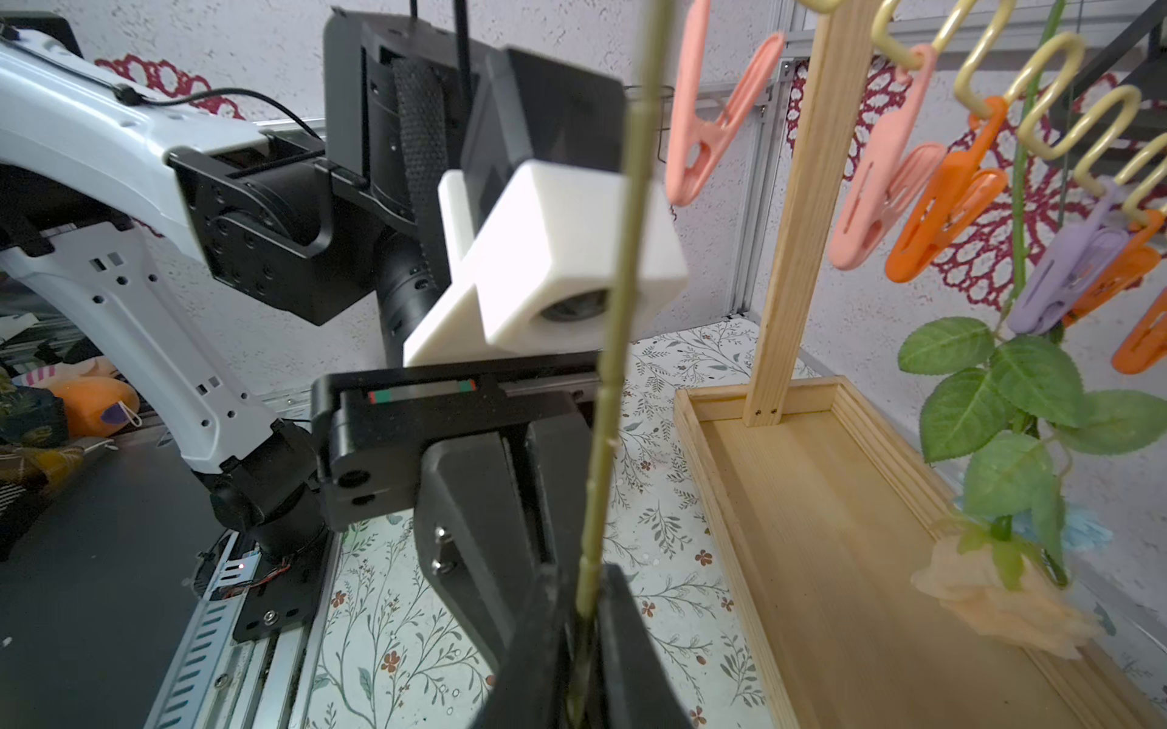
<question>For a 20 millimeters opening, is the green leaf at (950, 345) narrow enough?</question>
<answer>no</answer>
